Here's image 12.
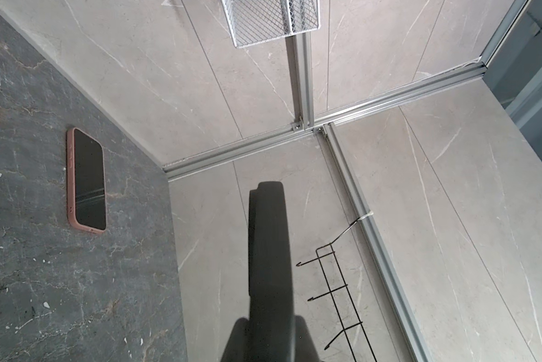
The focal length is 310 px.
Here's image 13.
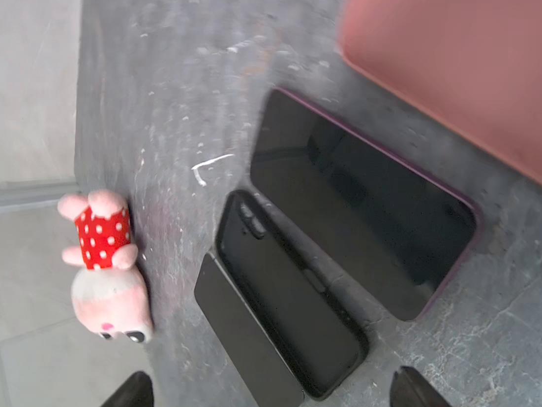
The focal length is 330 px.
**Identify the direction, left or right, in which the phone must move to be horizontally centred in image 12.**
right

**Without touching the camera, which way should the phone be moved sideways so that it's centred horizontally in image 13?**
left

